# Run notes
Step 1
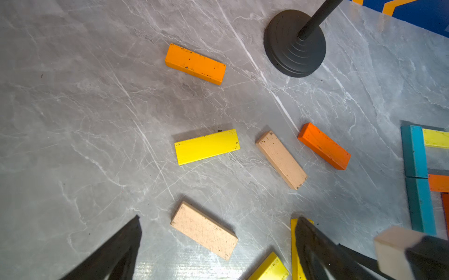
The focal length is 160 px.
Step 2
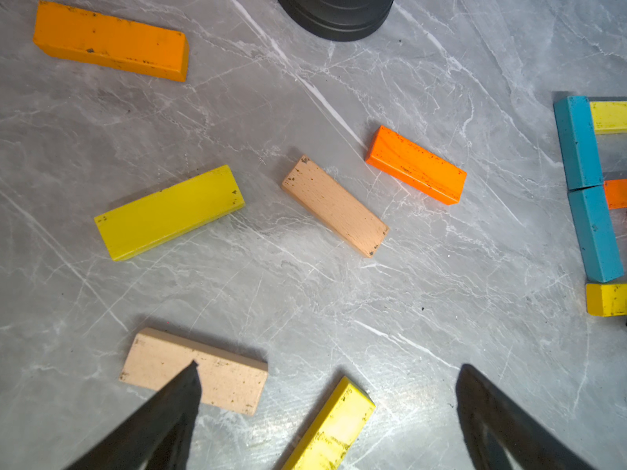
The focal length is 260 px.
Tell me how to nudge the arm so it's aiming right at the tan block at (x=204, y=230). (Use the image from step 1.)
left 2.0 centimeters / down 10.5 centimeters
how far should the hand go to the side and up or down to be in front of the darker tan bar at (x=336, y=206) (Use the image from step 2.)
right 0.4 centimeters / up 1.1 centimeters
